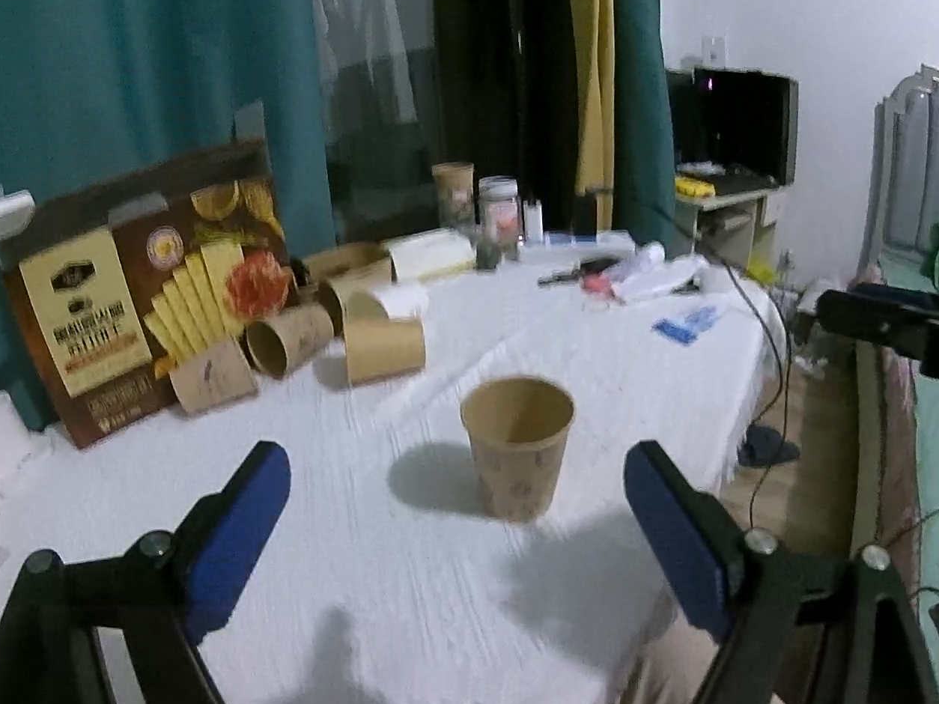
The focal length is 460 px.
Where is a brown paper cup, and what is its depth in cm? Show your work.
Position in the image: (517, 422)
Opposite edges: (491, 514), (526, 377)
Apparent span = √((526 − 491)² + (514 − 377)²) = 141 px
True span ≈ 10.0 cm
Depth = focal length × true span ÷ apparent span = 460 × 10.0 ÷ 141 = 32.6 cm
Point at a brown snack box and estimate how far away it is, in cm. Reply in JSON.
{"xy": [100, 306], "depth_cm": 37.0}
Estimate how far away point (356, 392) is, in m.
0.463
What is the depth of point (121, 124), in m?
0.425
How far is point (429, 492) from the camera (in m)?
0.336
